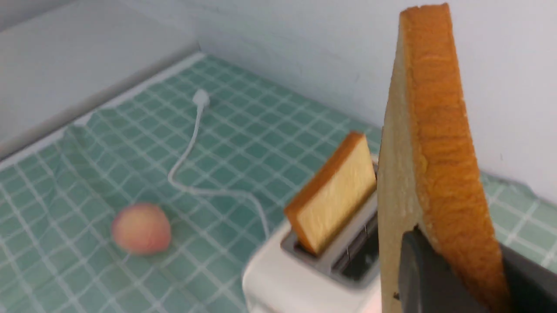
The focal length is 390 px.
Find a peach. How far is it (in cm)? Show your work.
Pixel: (142, 235)
Opposite edges: (138, 203), (143, 255)
Apparent size = √((143 - 138)² + (255 - 203)²) = 52 px
True size ≈ 7.2 cm
Depth = focal length × true size / apparent size = 390 × 7.2 / 52 = 54.0 cm
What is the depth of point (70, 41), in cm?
110.0
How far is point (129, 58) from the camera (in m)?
1.000
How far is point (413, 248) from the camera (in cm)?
9.8
